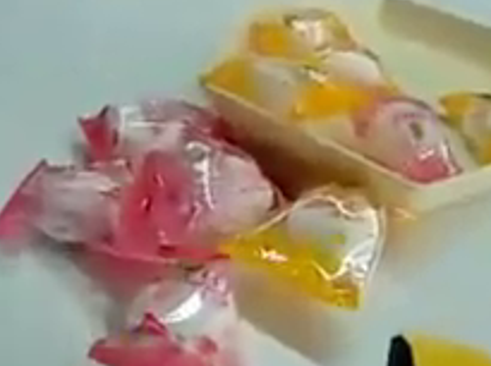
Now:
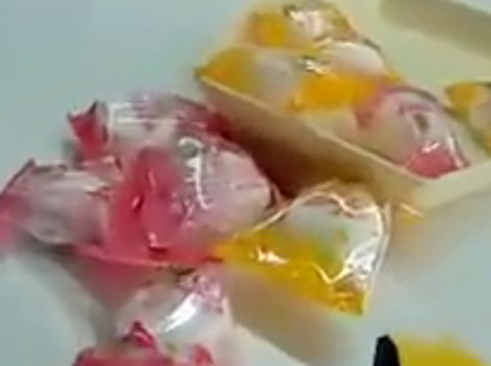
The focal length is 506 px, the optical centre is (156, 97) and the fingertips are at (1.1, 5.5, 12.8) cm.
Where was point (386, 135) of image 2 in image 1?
[383, 142]
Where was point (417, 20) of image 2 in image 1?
[416, 31]
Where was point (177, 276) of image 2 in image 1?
[186, 272]
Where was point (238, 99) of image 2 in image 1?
[242, 106]
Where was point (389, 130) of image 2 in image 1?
[385, 138]
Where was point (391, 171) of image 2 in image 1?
[387, 176]
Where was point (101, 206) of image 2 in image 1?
[113, 206]
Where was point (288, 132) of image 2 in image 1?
[290, 139]
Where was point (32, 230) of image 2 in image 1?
[44, 228]
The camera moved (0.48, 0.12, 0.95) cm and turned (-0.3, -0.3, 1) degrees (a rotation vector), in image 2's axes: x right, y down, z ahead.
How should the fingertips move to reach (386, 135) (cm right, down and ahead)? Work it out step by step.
Match in image 1: (383, 142)
Lens distortion: too large to triangulate
Estimated depth ≈ 18.6 cm
Right of the camera ≈ 9.1 cm
Down from the camera ≈ 1.5 cm
From the fingertips = (right, down, depth) - fingertips = (9.1, 1.5, 18.6) - (1.1, 5.5, 12.8) = (8.0, -4.0, 5.8) cm
Would closing now pinch that exact spot? no
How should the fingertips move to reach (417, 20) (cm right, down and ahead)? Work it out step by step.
Match in image 1: (416, 31)
Lens distortion: too large to triangulate
Estimated depth ≈ 30.5 cm
Right of the camera ≈ 17.5 cm
Down from the camera ≈ -5.2 cm
From the fingertips = (right, down, depth) - fingertips = (17.5, -5.2, 30.5) - (1.1, 5.5, 12.8) = (16.4, -10.7, 17.7) cm
Would closing now pinch that exact spot? no
